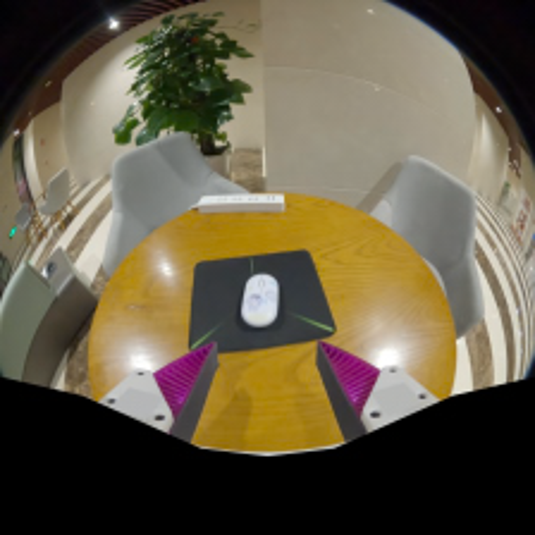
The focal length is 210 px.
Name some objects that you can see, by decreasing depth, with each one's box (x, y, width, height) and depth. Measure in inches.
1. gray chair: [103, 131, 145, 146]; 36.6 in
2. white power strip: [191, 193, 93, 20]; 20.9 in
3. black mouse pad: [189, 251, 148, 100]; 15.5 in
4. white computer mouse: [241, 275, 38, 52]; 13.5 in

